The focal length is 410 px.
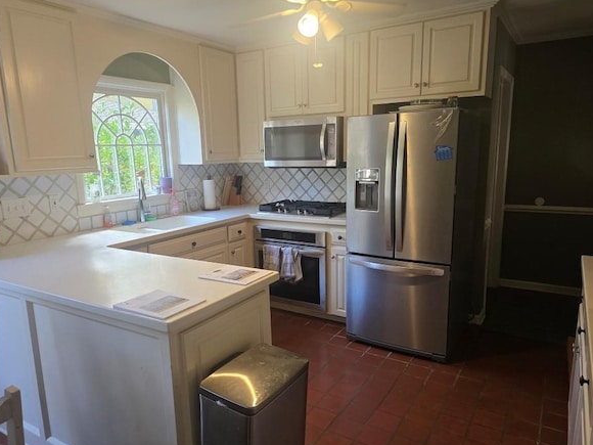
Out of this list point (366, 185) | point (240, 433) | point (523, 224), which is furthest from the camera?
point (523, 224)

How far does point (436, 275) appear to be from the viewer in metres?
2.69

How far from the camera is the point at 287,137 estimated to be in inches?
139

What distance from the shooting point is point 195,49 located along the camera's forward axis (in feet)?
11.3

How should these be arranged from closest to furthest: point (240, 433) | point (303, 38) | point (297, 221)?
point (240, 433) < point (303, 38) < point (297, 221)

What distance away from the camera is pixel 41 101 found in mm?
2382

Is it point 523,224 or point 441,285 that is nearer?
point 441,285

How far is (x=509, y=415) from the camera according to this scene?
7.34ft

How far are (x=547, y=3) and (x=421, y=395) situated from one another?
2702mm

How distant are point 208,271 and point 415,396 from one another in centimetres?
150

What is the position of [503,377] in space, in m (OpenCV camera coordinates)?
(1.32, 0.99, 2.59)

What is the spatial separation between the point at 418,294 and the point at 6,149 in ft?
8.76

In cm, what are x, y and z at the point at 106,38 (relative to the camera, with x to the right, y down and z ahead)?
(-129, -125, 274)

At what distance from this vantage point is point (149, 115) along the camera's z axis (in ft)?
11.6

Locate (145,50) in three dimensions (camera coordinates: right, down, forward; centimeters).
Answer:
(-113, -128, 302)

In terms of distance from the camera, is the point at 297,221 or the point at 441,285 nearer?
the point at 441,285

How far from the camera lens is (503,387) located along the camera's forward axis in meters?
2.50

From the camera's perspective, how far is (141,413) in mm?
1530

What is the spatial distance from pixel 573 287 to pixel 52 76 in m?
4.62

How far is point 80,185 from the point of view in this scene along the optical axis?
115 inches

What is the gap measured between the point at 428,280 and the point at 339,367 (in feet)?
2.76

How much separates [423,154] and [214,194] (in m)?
2.05

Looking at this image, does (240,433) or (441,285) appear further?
(441,285)
